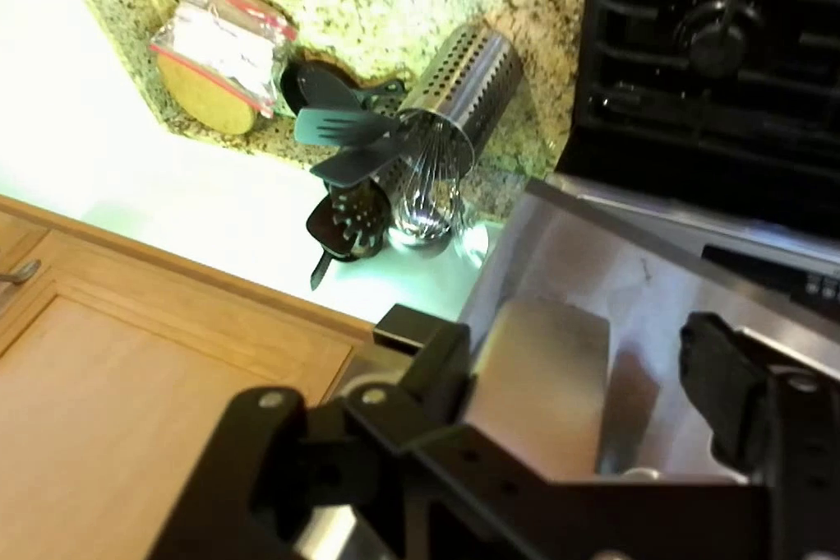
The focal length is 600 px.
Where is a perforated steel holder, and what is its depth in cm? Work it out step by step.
Position in the image: (467, 85)
Endpoints: (427, 68), (499, 118)
Size in the image = √((499 − 427)² + (118 − 68)²) = 88 px
Actual size ≈ 11.3 cm
Depth = focal length × actual size ÷ size in the image = 600 × 11.3 ÷ 88 = 77.0 cm
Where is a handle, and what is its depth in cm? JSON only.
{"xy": [3, 278], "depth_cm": 55.5}
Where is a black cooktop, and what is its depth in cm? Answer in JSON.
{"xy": [788, 112], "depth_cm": 73.9}
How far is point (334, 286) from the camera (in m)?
0.94
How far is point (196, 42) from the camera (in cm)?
94.6
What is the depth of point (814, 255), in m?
0.72
